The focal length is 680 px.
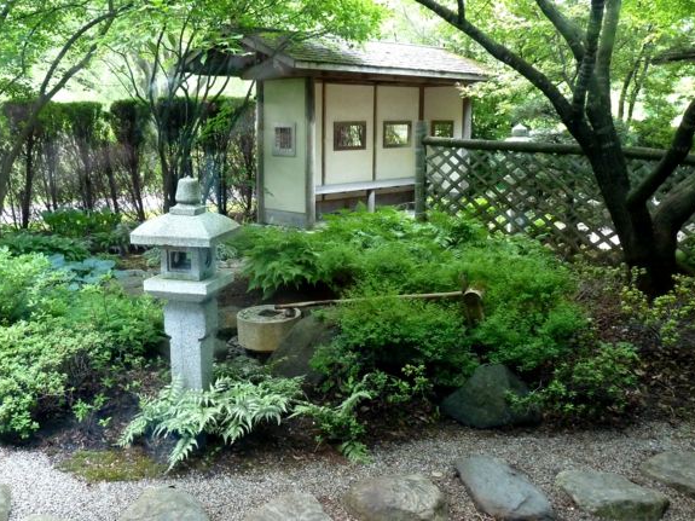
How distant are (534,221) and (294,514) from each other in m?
4.96

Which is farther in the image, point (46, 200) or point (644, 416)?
point (46, 200)

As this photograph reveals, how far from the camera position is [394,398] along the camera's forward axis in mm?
3638

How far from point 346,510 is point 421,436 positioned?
2.58 feet

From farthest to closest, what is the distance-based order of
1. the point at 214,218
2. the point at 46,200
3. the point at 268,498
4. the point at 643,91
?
the point at 643,91 > the point at 46,200 > the point at 214,218 > the point at 268,498

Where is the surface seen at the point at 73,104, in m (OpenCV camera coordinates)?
(-4.01, -2.28, 10.02)

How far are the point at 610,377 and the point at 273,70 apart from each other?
8270 mm

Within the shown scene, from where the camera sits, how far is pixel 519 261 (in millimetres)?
5010

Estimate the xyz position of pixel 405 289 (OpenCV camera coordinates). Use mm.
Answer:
(386, 193, 4513)

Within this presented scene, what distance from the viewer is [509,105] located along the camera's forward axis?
13.5 metres

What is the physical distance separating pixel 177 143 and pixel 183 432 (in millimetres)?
7378

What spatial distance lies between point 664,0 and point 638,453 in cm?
407

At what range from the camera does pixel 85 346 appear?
3838 millimetres

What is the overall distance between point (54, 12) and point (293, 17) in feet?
9.89

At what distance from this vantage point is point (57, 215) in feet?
29.9

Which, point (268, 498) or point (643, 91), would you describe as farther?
point (643, 91)

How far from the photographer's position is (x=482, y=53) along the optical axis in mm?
16156

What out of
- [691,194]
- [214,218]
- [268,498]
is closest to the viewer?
[268,498]

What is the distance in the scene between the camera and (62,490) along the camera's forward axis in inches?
122

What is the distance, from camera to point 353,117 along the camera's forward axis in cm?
1206

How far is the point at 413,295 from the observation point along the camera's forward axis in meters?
4.27

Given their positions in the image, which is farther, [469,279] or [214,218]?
[469,279]

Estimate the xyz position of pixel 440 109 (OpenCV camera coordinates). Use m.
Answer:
(1.90, -3.09, 13.85)
